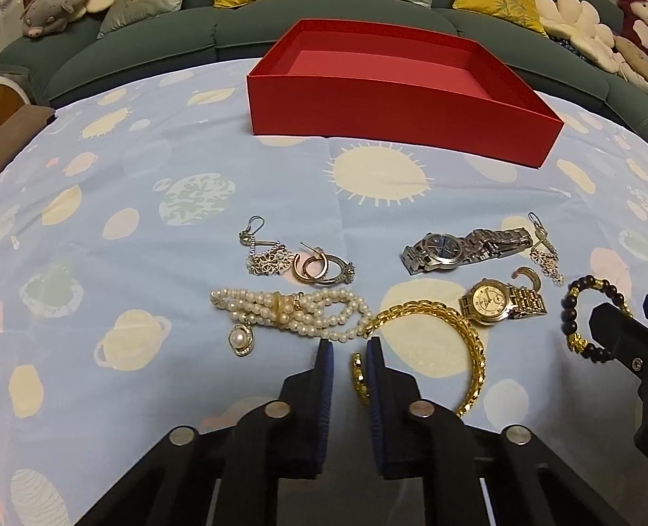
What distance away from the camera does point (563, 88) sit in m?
0.71

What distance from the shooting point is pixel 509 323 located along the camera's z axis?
0.13 m

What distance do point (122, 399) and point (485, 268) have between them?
193 millimetres

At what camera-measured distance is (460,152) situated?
21.5 centimetres

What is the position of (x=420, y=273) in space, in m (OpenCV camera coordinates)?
(0.048, 0.005, 0.151)

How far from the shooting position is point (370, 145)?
0.21 metres

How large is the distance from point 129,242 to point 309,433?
157 millimetres

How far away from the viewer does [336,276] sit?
0.15 metres

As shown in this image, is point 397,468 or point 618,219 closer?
point 397,468

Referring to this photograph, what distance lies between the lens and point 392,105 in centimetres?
19.1

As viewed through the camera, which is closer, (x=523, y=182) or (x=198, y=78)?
(x=523, y=182)

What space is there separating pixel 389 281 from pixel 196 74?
0.36 meters

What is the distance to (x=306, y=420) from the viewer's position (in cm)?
7.5

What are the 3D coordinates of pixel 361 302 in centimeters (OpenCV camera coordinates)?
(1.7, 1.8, 14.0)

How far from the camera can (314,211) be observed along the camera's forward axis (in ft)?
0.57

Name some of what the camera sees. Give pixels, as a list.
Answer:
- gold bangle [477,362]

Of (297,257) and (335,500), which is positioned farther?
(297,257)

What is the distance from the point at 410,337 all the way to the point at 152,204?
0.17 metres
